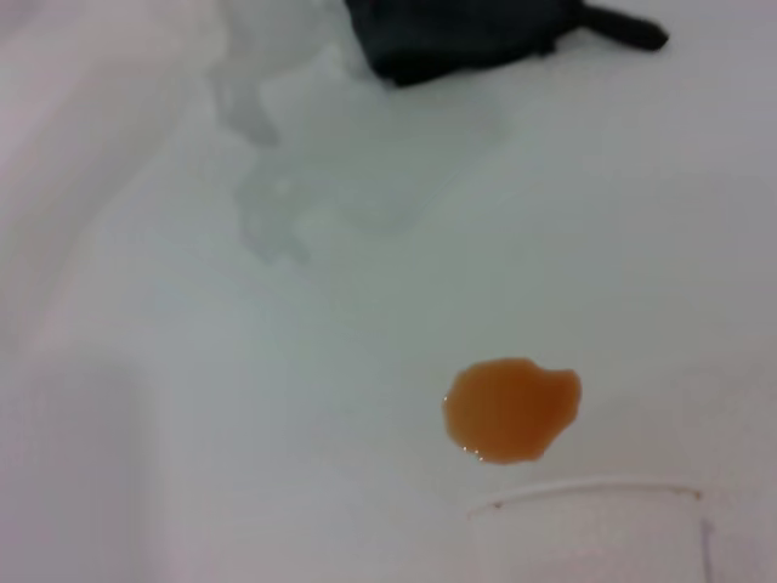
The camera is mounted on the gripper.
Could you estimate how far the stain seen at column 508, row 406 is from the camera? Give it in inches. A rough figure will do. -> 12 inches from the camera.
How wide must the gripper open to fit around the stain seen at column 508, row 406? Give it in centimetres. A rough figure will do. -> Around 5 centimetres across.
